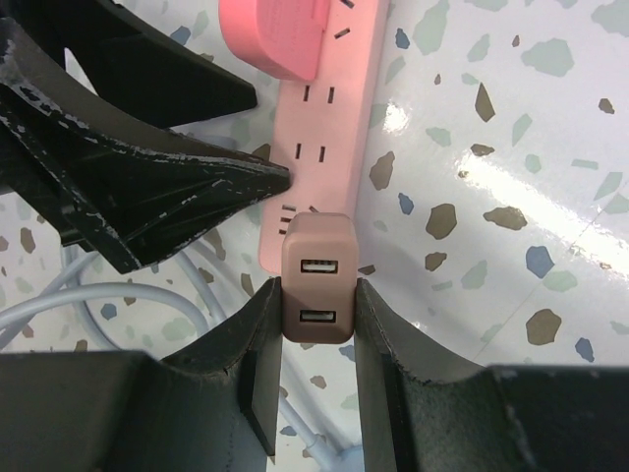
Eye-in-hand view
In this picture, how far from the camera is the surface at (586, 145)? 0.176 meters
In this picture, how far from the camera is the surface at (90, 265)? 0.284 meters
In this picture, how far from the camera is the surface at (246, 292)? 0.241 meters
